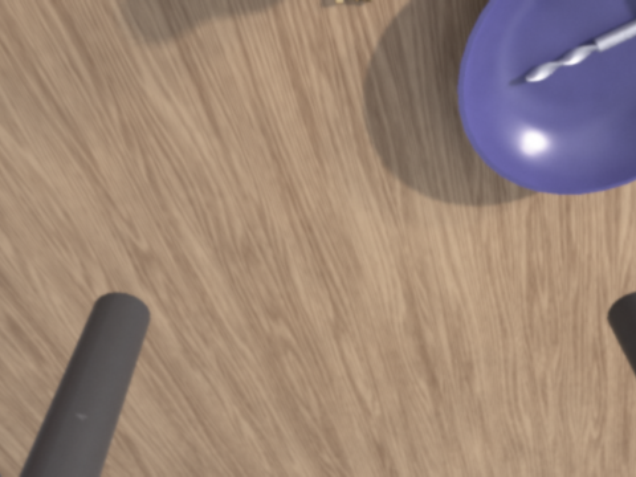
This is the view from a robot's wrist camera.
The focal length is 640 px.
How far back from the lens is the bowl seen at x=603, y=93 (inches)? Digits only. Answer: 14.7
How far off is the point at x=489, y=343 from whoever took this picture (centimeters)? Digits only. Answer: 51.5
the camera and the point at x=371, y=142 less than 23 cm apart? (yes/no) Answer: no
